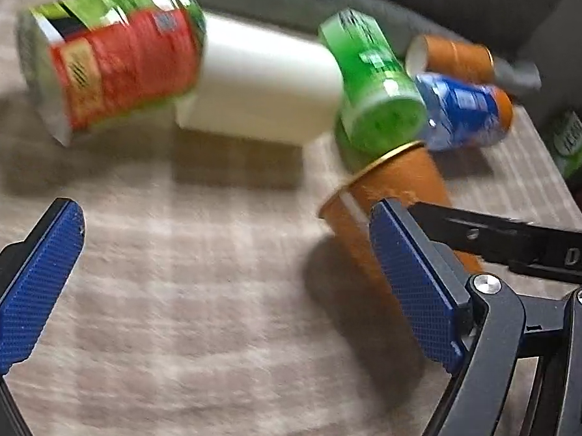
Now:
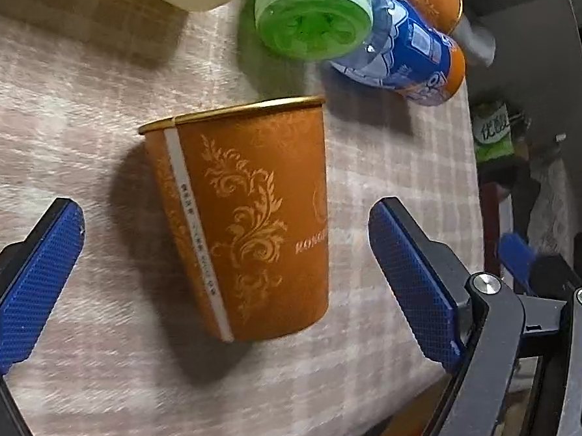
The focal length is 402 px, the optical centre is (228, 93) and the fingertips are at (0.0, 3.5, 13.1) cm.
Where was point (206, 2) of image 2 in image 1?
[312, 136]
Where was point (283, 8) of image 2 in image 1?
[363, 120]
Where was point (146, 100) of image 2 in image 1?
[297, 211]
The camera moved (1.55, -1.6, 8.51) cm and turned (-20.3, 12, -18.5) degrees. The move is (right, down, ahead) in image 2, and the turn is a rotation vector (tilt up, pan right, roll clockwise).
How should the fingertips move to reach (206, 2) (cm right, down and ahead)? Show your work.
Same point in image 1: (312, 136)
Lens distortion: too large to triangulate
Depth by eye ~ 17.5 cm
Right of the camera = (x - centre x) * depth / focal length = (206 - 228) * 17.5 / 402 = -1.0 cm
Down from the camera = (y - centre y) * depth / focal length = (2 - 93) * 17.5 / 402 = -4.0 cm
From the fingertips = (right, down, depth) - fingertips = (-1.0, -4.0, 17.5) - (0.0, 3.5, 13.1) = (-1.0, -7.5, 4.4) cm
If I closed now, would that point be between the fingertips? no
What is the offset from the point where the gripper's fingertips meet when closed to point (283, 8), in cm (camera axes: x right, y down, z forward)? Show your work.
Same point in image 1: (363, 120)
Lens distortion: small
Corrected for the turn = (363, 120) rotated by (20.3, -12, 18.5) degrees = (285, 6)
Disparity in x = 285 - 283 = 2 px, too small to triangulate
Depth by eye ~ 19.4 cm
Right of the camera = (x - centre x) * depth / focal length = (283 - 228) * 19.4 / 402 = 2.7 cm
Down from the camera = (y - centre y) * depth / focal length = (8 - 93) * 19.4 / 402 = -4.1 cm
From the fingertips = (right, down, depth) - fingertips = (2.7, -4.1, 19.4) - (0.0, 3.5, 13.1) = (2.7, -7.6, 6.3) cm
If I closed now, would that point be between the fingertips? no
